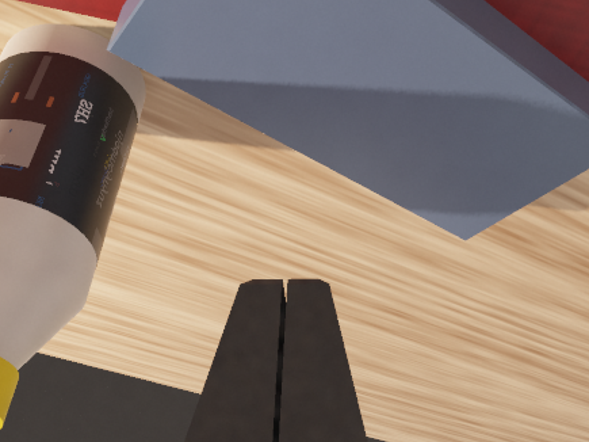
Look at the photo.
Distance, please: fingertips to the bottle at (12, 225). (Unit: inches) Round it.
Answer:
4 inches.
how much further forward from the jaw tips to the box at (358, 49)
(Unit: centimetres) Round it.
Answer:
The box at (358, 49): 10 centimetres.
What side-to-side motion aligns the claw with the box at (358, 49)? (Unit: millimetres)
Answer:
From here, 16 millimetres right.
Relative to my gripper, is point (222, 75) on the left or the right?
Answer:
My answer: left.
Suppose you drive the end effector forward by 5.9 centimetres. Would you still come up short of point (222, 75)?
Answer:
yep
